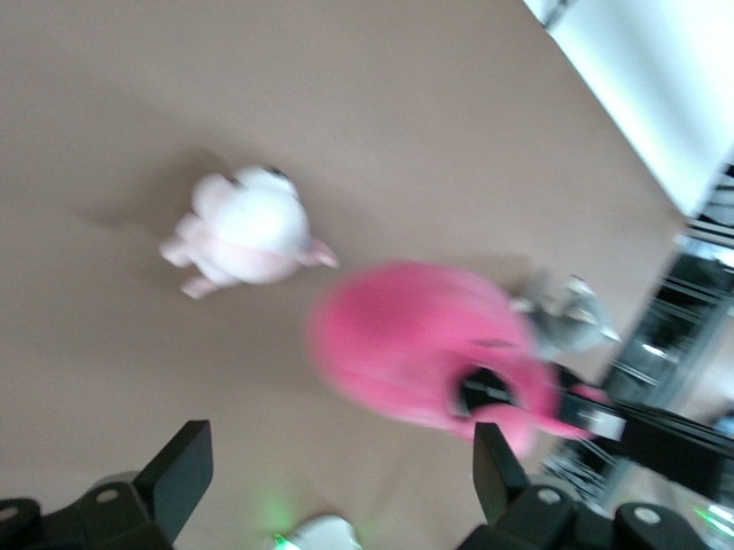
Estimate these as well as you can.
Give me the depth of the surface at (x=188, y=111).
approximately 480 mm

Does the camera see the surface at (x=401, y=479) from a shorter distance than the toy seen at (x=413, y=344)? (yes/no)
no

Looking at this photo, what's the depth of the surface at (x=319, y=440)?
approximately 761 mm

How far off is the surface at (x=385, y=523) from whoever took this picture?
approximately 950 mm

Figure out whether the surface at (x=435, y=241) or the surface at (x=449, y=301) is nearer the camera.
the surface at (x=449, y=301)

Along the viewing direction, how far away is the surface at (x=684, y=221)?
approximately 1145 mm

